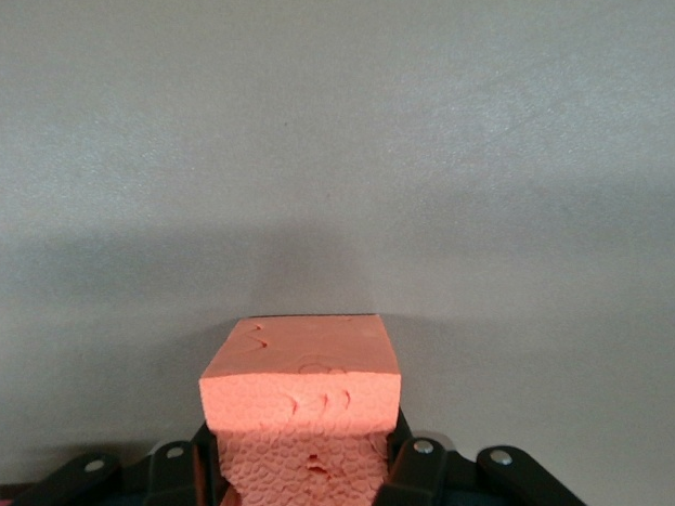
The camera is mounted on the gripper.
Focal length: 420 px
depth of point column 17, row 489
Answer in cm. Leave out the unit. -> 19.5
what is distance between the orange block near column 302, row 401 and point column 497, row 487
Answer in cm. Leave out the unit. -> 5.3
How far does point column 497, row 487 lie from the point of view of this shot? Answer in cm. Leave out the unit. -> 10.0
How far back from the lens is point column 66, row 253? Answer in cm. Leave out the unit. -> 17.9
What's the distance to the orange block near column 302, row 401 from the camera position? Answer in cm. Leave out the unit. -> 11.6
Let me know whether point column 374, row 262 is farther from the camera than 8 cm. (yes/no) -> Yes
